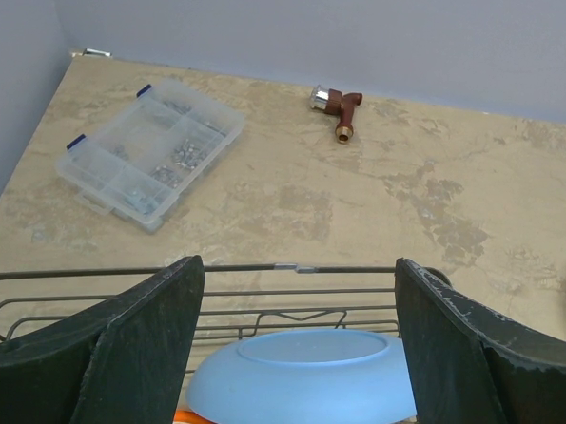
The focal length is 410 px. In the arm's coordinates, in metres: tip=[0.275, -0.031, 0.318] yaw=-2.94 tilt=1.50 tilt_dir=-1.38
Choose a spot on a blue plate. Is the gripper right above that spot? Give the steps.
Blue plate: at (301, 375)
Where the gripper would land: (263, 372)
Error right in the picture ≈ 0.023 m
Error up in the picture ≈ -0.004 m
Picture right, in the arm's axes = (cos(yaw), sin(yaw)) = (cos(-2.94), sin(-2.94)) = (-0.980, -0.200)
Picture up, in the arm's axes = (-sin(yaw), cos(yaw)) = (0.200, -0.980)
Move = error right · picture right + error up · picture up = 0.023 · (-0.980, -0.200) + (-0.004) · (0.200, -0.980) = (-0.023, -0.001) m
Target = tip + move = (0.275, -0.031) + (-0.023, -0.001) = (0.252, -0.032) m
Distance to move = √((-0.023)² + (-0.001)²) = 0.023 m
Lined up (within 0.02 m)? 0.023 ≥ 0.02, so no
